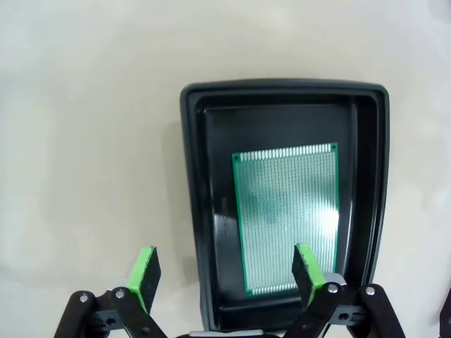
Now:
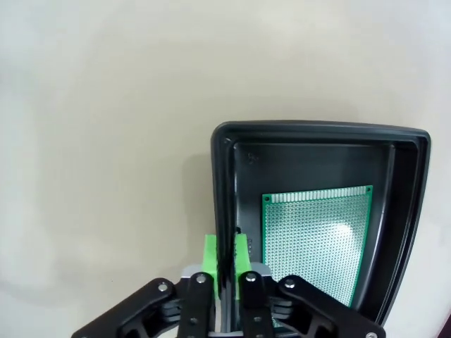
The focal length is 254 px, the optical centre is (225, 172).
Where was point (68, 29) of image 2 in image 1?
[65, 28]
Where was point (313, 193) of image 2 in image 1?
[281, 151]
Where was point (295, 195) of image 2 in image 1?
[263, 153]
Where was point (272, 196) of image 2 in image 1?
[240, 155]
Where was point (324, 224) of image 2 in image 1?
[294, 182]
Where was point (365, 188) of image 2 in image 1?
[330, 145]
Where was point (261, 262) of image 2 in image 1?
[237, 220]
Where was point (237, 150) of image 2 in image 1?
[206, 114]
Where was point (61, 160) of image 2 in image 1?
[60, 137]
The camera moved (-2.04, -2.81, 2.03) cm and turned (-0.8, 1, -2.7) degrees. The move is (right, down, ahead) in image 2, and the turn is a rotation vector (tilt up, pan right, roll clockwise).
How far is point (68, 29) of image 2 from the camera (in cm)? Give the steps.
In image 1: (65, 28)
Lens distortion: too large to triangulate
Estimated depth: about 12.7 cm
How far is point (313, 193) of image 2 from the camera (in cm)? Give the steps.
In image 1: (281, 151)
Lens distortion: small
With the camera's turn undone = (281, 151) rotated by (0.8, -1, 2.7) degrees = (277, 150)
Parallax in y = 150 - 193 = -43 px
Pixels from centre = 150 - 172 = -22 px
Depth = (focal length * move down - pixels from centre * move ahead) / parallax = (254 * (-2.81) - (-22) * 2.03) / (-43) = (-713.74 - (-44.66)) / (-43) = -669.08 / (-43) = 15.6 cm
